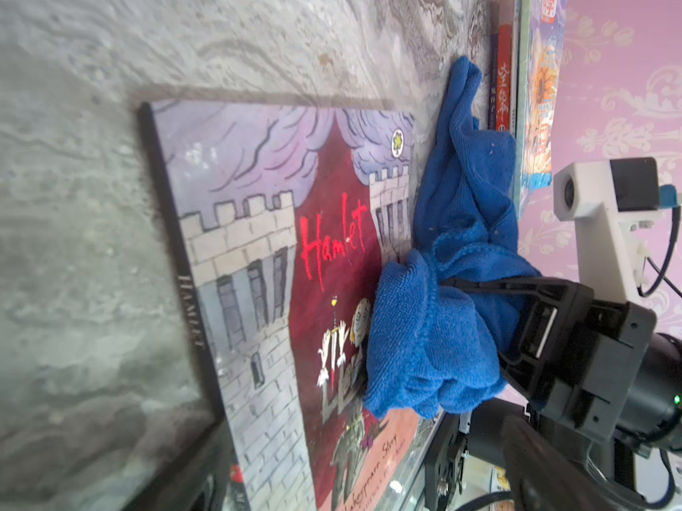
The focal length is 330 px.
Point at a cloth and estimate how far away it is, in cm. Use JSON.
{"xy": [438, 332], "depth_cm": 16.3}
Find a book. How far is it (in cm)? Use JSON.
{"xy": [283, 182], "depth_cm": 11.4}
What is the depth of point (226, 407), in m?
0.101
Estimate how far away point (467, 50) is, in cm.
28.5
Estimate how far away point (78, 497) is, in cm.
7.1
